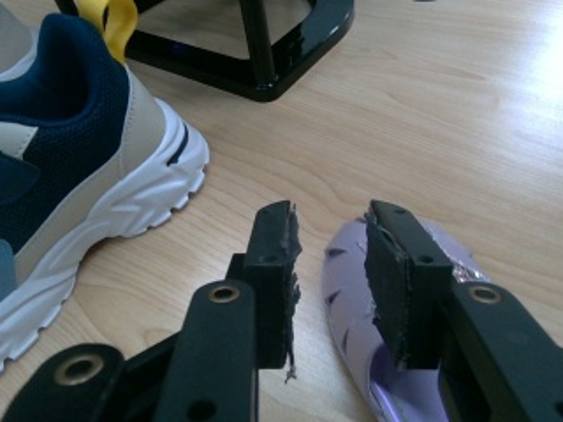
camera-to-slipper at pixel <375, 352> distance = 13.2 cm
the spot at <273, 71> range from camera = 28.7 cm
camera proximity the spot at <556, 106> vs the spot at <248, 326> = The spot at <248, 326>
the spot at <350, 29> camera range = 35.6 cm
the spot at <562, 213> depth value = 20.5 cm
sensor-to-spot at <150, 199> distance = 21.9 cm
